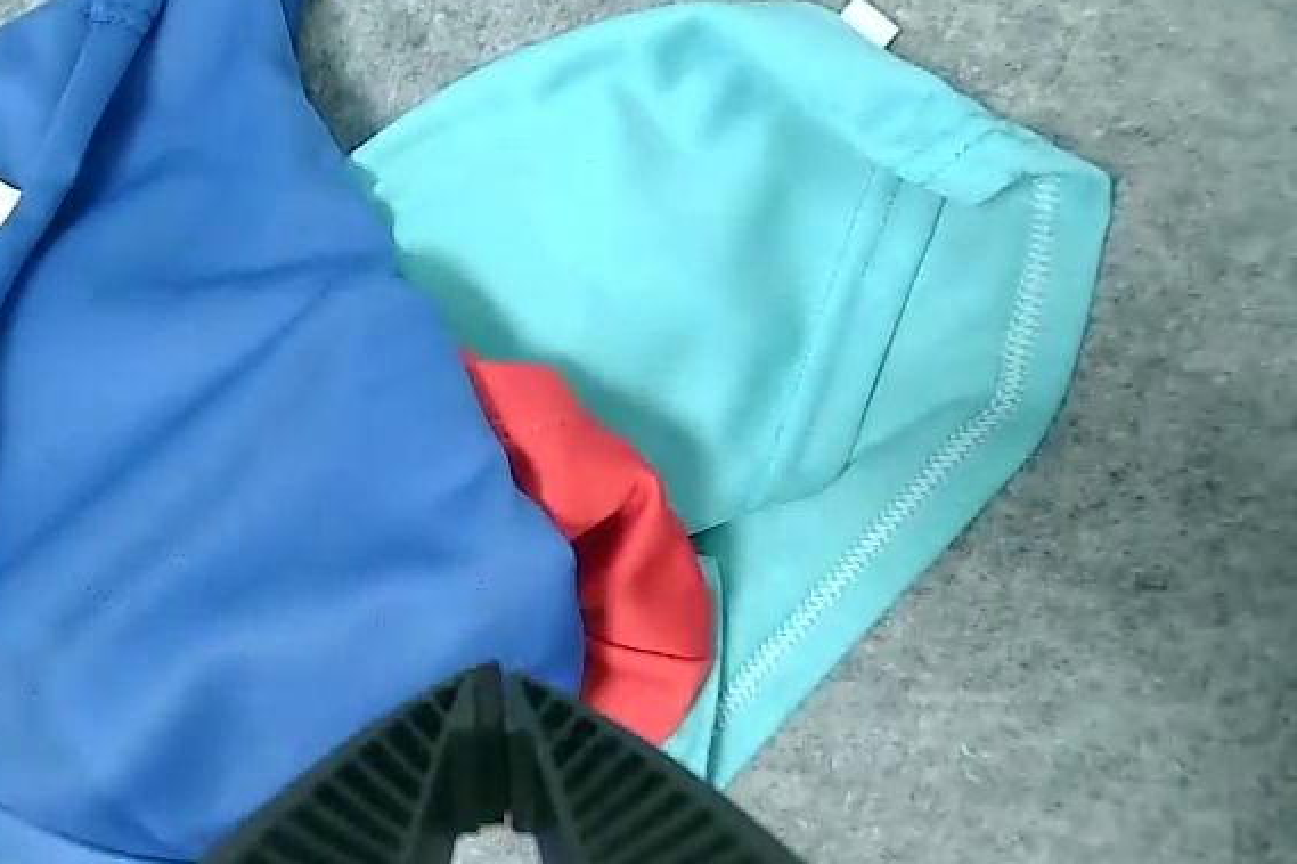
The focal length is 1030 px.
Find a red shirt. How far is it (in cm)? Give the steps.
Position in the image: (625, 573)
Edge pixels: (549, 370), (676, 729)
Apparent size = √((676 - 549)² + (729 - 370)²) = 381 px
Physical size ≈ 8.0 cm
Distance = focal length · physical size / apparent size = 1030 · 8.0 / 381 = 21.6 cm
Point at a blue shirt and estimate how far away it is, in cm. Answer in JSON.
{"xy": [160, 475], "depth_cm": 19.8}
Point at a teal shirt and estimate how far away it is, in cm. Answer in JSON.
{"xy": [751, 270], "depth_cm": 22.3}
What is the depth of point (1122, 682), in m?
0.238
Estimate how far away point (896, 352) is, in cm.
22.6
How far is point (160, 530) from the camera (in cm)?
19.5
